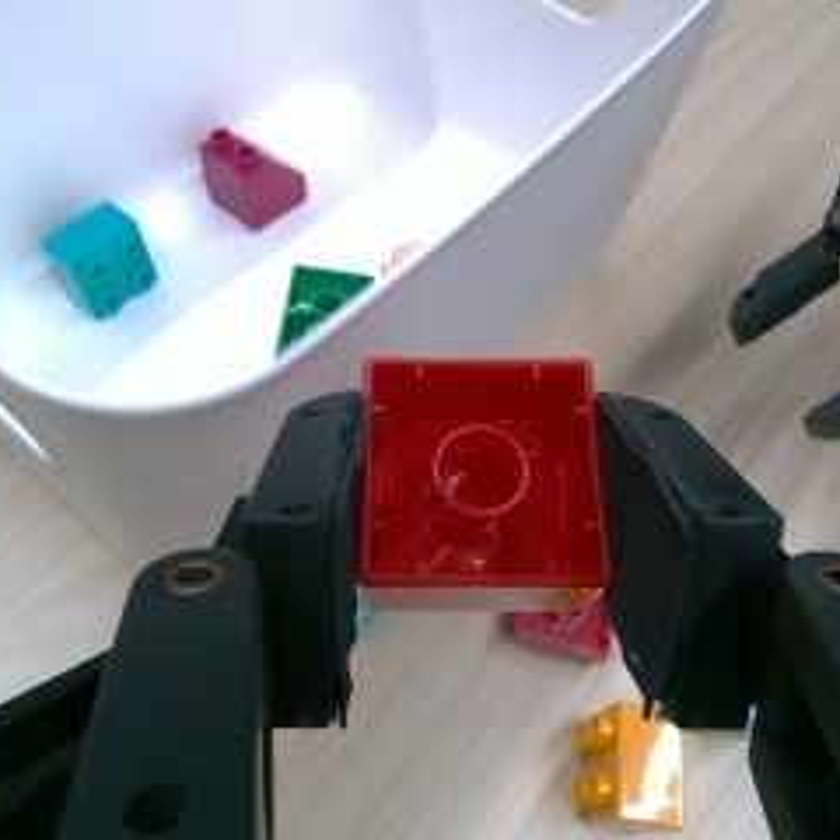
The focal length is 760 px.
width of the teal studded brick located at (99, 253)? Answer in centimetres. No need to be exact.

3

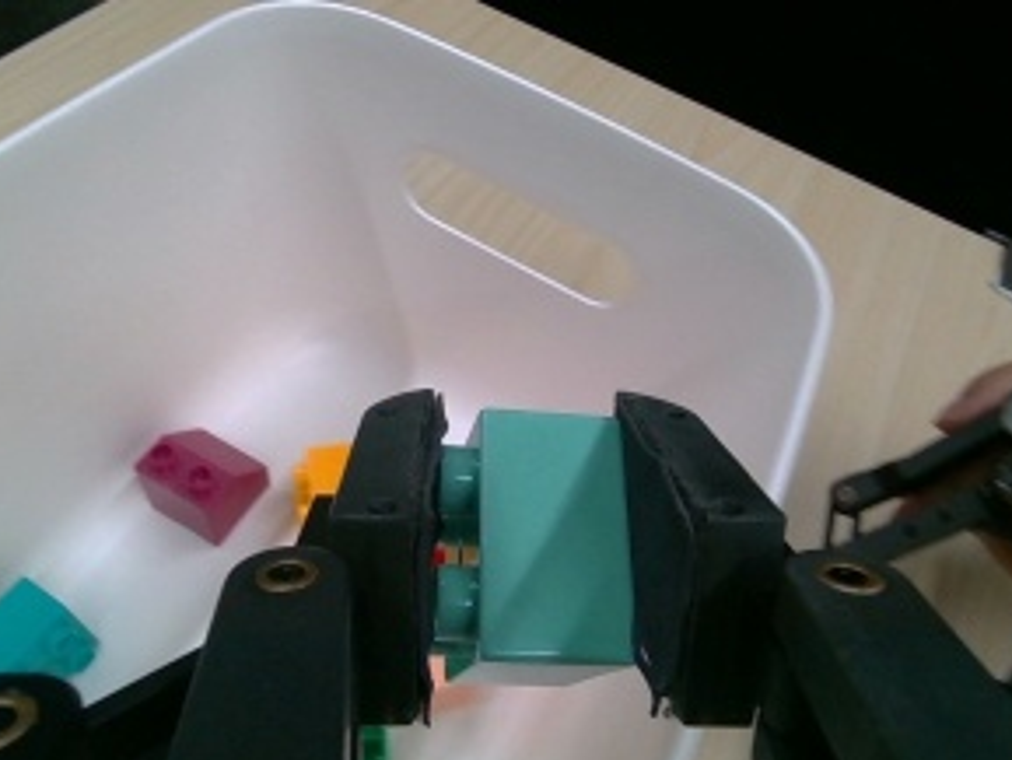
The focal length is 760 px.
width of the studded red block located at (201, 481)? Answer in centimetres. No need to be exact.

4

